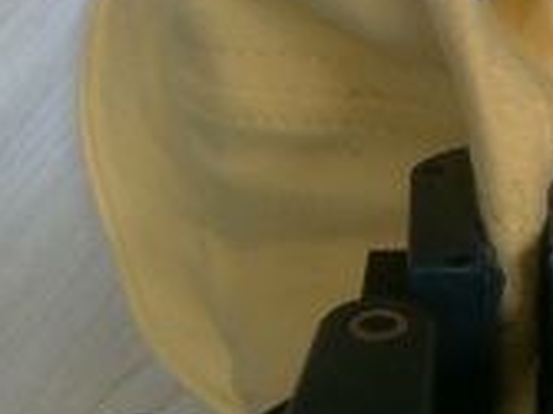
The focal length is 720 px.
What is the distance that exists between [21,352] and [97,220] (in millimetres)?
48

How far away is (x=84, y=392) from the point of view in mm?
237

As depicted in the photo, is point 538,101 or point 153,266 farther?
point 153,266

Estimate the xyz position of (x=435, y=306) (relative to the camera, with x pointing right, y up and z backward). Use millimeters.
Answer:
(18, -11, -79)

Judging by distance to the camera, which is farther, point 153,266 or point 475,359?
point 153,266

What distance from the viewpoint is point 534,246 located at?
0.275 ft

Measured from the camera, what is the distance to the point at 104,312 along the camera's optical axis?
231 millimetres

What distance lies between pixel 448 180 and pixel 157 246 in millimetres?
129

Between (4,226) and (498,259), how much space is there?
0.596 feet

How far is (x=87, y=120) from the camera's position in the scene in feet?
0.711

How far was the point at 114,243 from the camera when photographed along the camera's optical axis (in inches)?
8.60

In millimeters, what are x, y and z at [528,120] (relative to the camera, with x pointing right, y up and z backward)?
(31, 11, -85)

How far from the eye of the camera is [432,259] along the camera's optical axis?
80 millimetres

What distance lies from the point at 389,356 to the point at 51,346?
0.611 ft

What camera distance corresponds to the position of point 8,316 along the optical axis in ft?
0.778

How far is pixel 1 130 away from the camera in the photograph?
0.227m
